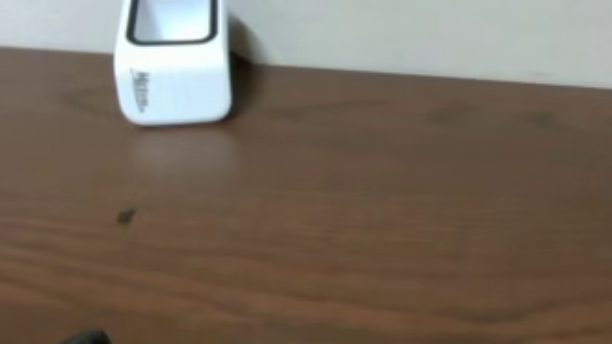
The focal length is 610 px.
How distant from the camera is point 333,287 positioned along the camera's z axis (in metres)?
0.35

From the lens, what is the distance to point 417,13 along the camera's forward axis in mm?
570

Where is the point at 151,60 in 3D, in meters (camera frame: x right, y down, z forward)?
(-0.118, -0.088, 0.497)

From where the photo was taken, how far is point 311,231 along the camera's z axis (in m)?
0.39

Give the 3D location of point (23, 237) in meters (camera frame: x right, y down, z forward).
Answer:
(-0.171, 0.040, 0.407)

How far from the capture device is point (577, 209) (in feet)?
1.30

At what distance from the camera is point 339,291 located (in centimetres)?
34.6

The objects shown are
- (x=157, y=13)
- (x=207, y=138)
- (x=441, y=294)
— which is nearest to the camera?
(x=441, y=294)

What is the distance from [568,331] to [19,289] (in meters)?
0.30

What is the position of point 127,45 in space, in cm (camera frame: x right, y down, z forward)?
(-13.8, -10.1, 50.6)

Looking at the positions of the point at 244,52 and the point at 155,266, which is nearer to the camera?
the point at 155,266

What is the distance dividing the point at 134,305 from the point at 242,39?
0.35 metres

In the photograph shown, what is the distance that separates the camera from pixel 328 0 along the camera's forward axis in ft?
1.92

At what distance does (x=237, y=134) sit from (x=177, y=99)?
5.5 centimetres

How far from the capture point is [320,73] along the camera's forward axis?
609 millimetres

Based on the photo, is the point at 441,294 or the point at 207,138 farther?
the point at 207,138

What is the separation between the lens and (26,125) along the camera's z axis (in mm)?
535

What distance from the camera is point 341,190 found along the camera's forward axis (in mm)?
431

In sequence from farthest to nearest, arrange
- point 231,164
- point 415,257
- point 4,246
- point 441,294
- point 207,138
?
point 207,138, point 231,164, point 4,246, point 415,257, point 441,294

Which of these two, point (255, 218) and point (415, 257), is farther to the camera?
point (255, 218)

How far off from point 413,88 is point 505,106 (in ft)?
0.29

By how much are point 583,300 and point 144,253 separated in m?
0.26

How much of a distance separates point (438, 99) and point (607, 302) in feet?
0.90
